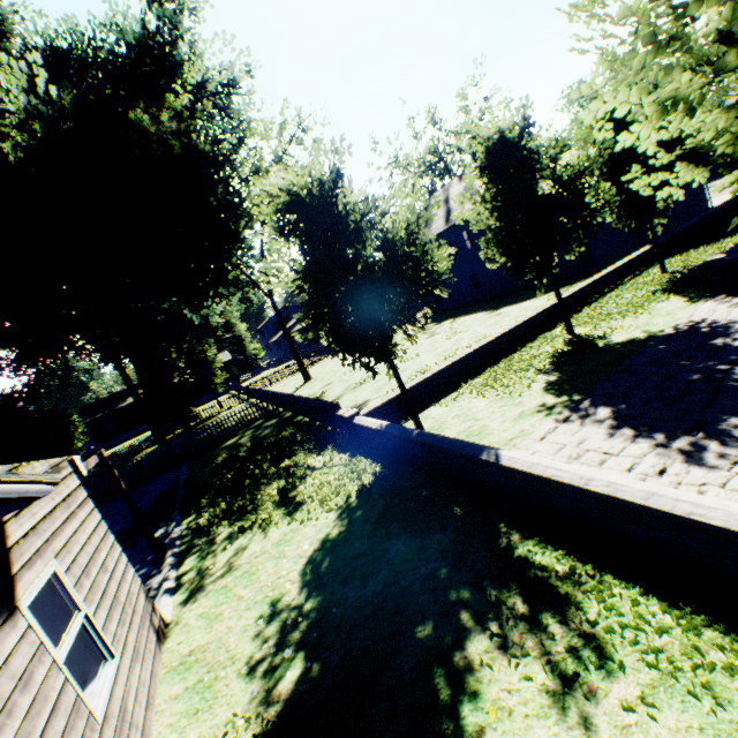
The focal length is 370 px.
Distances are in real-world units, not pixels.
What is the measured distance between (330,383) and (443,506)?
18.5 m

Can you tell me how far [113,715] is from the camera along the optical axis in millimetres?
4191

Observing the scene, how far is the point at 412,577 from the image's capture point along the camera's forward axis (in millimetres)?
5406

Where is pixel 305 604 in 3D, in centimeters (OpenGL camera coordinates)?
(-101, -370, -580)

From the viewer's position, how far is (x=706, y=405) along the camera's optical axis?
248 inches

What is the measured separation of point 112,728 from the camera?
4070 millimetres

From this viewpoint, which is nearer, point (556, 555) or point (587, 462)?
point (556, 555)

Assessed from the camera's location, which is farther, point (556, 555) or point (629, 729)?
point (556, 555)

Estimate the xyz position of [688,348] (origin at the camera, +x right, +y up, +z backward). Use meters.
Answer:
(7.32, 0.46, -8.44)

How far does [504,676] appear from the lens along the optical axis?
367 cm

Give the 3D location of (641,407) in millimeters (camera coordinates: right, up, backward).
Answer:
(5191, -735, -7023)

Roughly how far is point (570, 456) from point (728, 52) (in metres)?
5.73

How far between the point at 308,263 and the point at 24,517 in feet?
20.7

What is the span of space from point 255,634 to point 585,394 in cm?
801

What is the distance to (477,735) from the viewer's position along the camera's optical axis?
3.31 m

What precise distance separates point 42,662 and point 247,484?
8445mm

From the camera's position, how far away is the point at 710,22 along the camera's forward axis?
2074 mm

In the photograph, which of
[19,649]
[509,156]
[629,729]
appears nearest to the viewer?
[629,729]

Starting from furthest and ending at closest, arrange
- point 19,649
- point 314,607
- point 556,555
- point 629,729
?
point 314,607 → point 556,555 → point 19,649 → point 629,729

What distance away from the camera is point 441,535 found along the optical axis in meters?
5.99

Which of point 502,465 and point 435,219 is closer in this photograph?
point 502,465

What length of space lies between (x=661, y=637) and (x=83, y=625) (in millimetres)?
6445

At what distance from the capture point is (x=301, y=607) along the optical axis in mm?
5777
